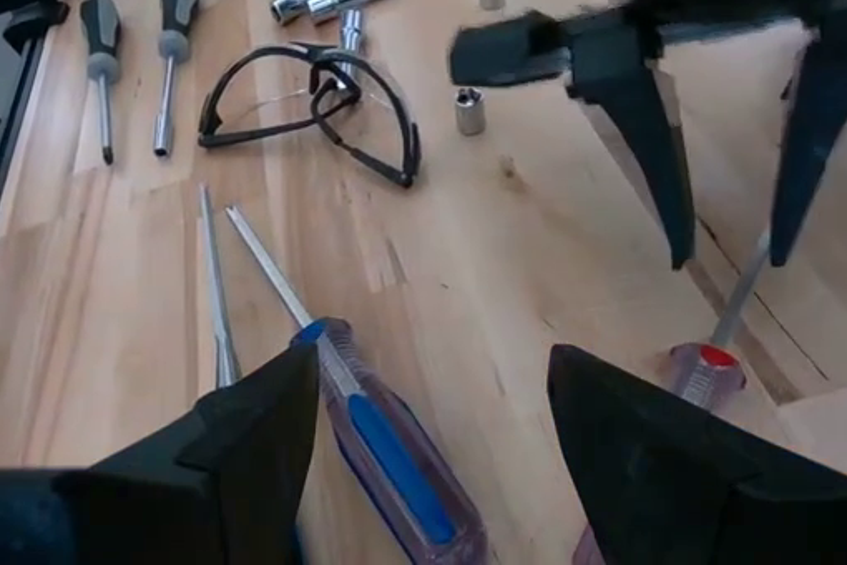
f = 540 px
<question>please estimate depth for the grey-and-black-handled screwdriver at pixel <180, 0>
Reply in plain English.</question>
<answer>Along the camera's viewing axis, the grey-and-black-handled screwdriver at pixel <180, 0> is 15.9 inches out.</answer>
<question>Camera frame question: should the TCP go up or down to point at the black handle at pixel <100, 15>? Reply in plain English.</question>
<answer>Judging by the wrist camera, the tool tip reaches alignment with the black handle at pixel <100, 15> by moving up.</answer>
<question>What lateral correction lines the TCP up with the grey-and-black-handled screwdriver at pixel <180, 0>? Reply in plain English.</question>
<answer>The lateral offset of the grey-and-black-handled screwdriver at pixel <180, 0> from the gripper fingertips is 6.6 inches left.</answer>
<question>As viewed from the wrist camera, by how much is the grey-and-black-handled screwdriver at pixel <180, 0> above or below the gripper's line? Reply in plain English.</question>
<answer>In the tool frame, the up-or-down offset from the tool line to the grey-and-black-handled screwdriver at pixel <180, 0> is 4.1 inches up.</answer>
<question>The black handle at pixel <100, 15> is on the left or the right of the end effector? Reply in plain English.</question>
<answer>Compared with the jaws, the black handle at pixel <100, 15> is off to the left.</answer>
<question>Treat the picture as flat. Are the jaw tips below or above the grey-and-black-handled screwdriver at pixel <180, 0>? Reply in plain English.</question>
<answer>The jaw tips appear below the grey-and-black-handled screwdriver at pixel <180, 0> in the picture.</answer>
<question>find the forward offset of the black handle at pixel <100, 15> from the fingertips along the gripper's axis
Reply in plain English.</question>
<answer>For the fingertips to be even with the black handle at pixel <100, 15>, the arm must advance 14.2 inches.</answer>
